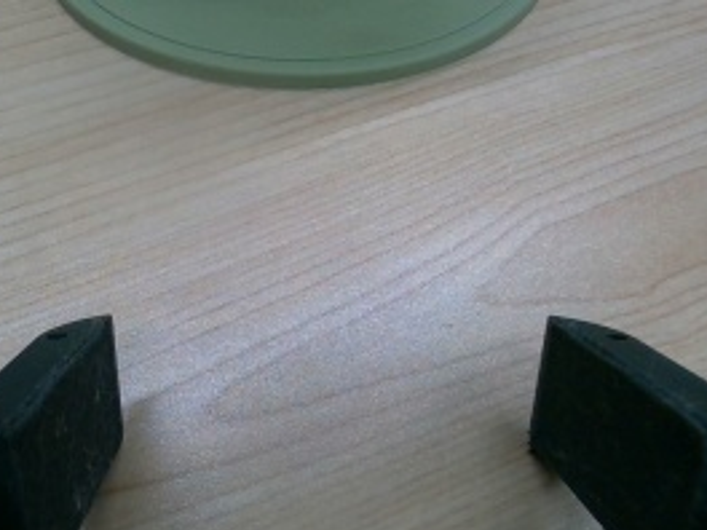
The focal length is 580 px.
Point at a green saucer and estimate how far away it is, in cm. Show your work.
Position in the image: (279, 44)
Opposite edges: (113, 44), (488, 44)
Apparent size = 488 - 113 = 375 px
Physical size ≈ 10.0 cm
Distance from the camera = focal length × physical size / apparent size = 580 × 10.0 / 375 = 15.5 cm
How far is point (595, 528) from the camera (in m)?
0.097
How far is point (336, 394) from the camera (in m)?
0.108
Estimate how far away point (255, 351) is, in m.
0.113
